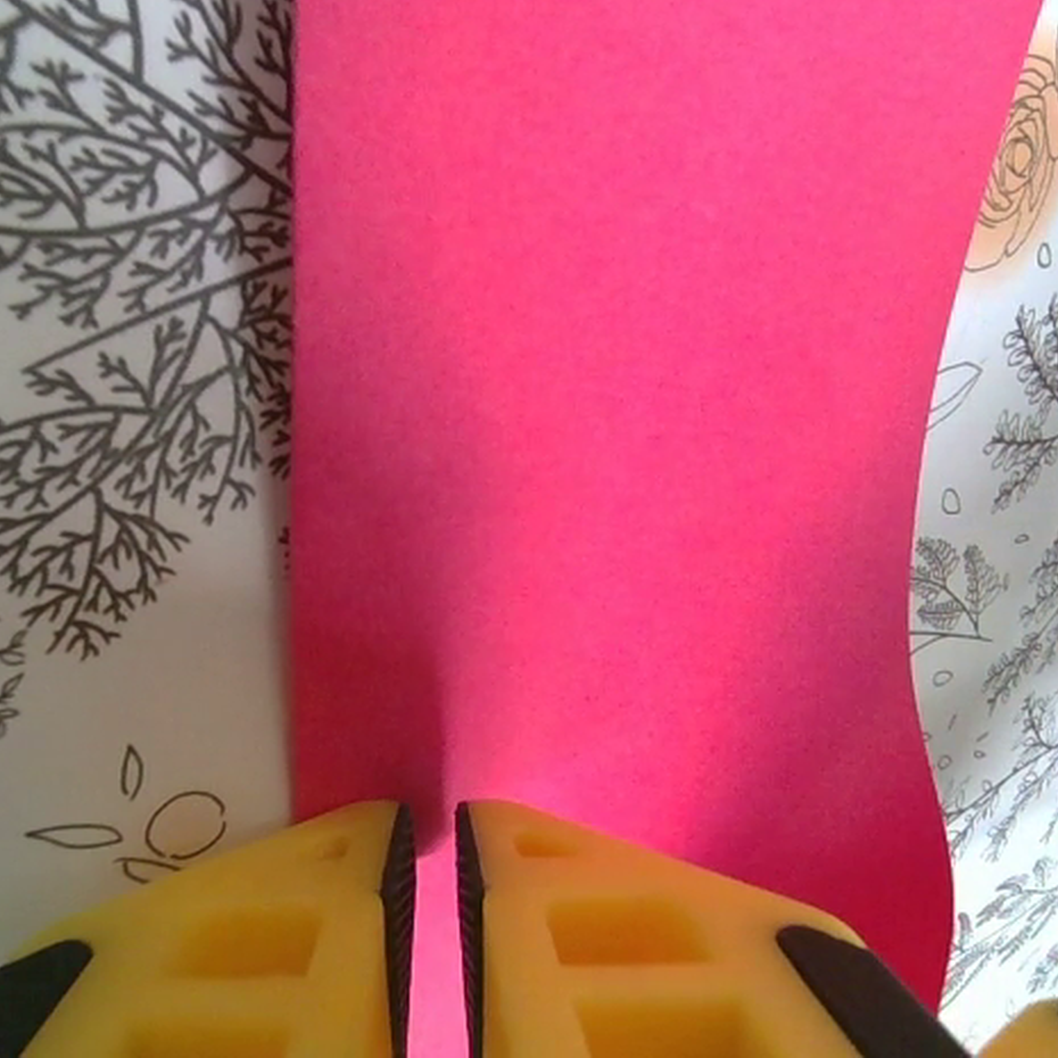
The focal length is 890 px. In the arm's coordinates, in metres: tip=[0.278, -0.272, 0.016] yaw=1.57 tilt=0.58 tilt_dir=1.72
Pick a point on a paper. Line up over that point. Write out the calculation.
Paper: pixel (615, 376)
Going straight down, the gripper lands at: (426, 829)
Offset right in the image ~ 0.023 m
Offset up in the image ~ 0.046 m
Image right, in the arm's axes = (cos(yaw), sin(yaw)) = (cos(1.57), sin(1.57)) = (0.001, 1.000)
Image up, in the arm's axes = (-sin(yaw), cos(yaw)) = (-1.000, 0.001)
Move = offset right * image right + offset up * image up = 0.023 * (0.001, 1.000) + 0.046 * (-1.000, 0.001) = (-0.046, 0.023) m
Target = tip + move = (0.278, -0.272) + (-0.046, 0.023) = (0.232, -0.249) m
Distance to move = sqrt((-0.046)**2 + 0.023**2) = 0.051 m
Lined up before the move (within 0.02 m)? 0.051 >= 0.02, so no
